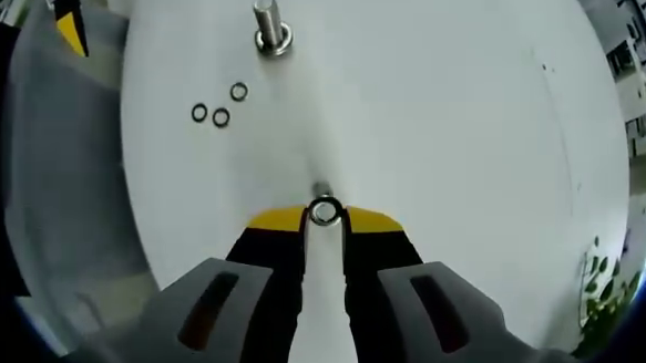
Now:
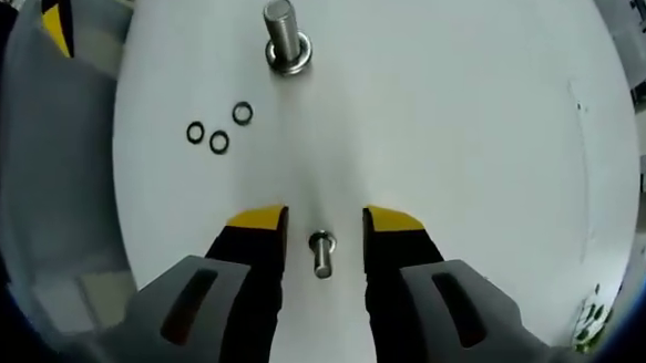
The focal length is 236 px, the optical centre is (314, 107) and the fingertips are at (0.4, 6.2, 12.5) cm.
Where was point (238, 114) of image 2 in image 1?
[235, 92]
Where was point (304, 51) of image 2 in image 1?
[286, 36]
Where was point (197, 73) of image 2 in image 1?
[196, 63]
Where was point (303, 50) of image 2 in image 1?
[285, 35]
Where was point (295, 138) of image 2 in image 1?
[284, 108]
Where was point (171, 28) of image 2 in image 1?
[168, 27]
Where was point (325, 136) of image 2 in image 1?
[309, 104]
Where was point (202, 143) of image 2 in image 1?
[205, 120]
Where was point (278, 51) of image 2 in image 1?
[265, 37]
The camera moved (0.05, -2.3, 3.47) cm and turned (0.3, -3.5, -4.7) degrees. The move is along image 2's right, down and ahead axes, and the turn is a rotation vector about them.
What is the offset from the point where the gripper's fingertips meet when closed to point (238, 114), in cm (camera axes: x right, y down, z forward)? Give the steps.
Match in image 1: (235, 92)
Lens distortion: small
With the camera's turn undone = (235, 92) rotated by (-0.3, 3.5, 4.7) degrees = (252, 88)
Shift in y = 88 − 114 = -26 px
Pixels from centre = 88 − 107 = -19 px
Depth = (focal length × move down − pixels from centre × move ahead) / shift = (236 × (-2.3) − (-19) × 3.47) / (-26) = (-542.8 − (-65.93)) / (-26) = -476.87 / (-26) = 18.3 cm
Right of the camera ≈ -6.1 cm
Down from the camera ≈ 0.6 cm
From the fingertips = (right, down, depth) − fingertips = (-6.1, 0.6, 18.3) − (0.4, 6.2, 12.5) = (-6.5, -5.6, 5.8) cm
Would closing now pinch that exact spot? no
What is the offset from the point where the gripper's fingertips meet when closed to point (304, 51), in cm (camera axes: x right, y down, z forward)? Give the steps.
Match in image 1: (286, 36)
Lens distortion: too large to triangulate
Estimated depth ≈ 17.6 cm
Right of the camera = (x − centre x) × depth / focal length = (304 − 314) × 17.6 / 236 = -0.7 cm
Down from the camera = (y − centre y) × depth / focal length = (51 − 107) × 17.6 / 236 = -4.2 cm
From the fingertips = (right, down, depth) − fingertips = (-0.7, -4.2, 17.6) − (0.4, 6.2, 12.5) = (-1.1, -10.4, 5.1) cm
Would closing now pinch that exact spot? no
